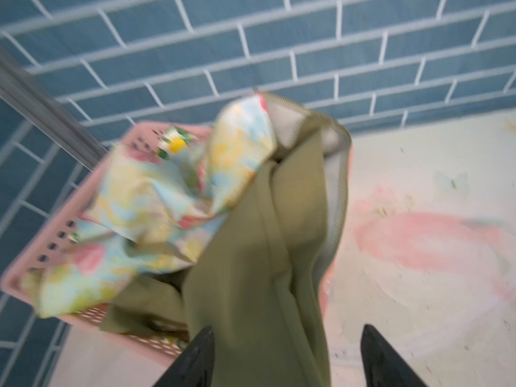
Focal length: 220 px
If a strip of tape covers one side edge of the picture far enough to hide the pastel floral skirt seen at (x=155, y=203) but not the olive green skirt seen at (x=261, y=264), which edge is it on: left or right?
left
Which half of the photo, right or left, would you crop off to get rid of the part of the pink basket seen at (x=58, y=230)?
left
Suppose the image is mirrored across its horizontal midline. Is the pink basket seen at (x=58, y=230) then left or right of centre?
left
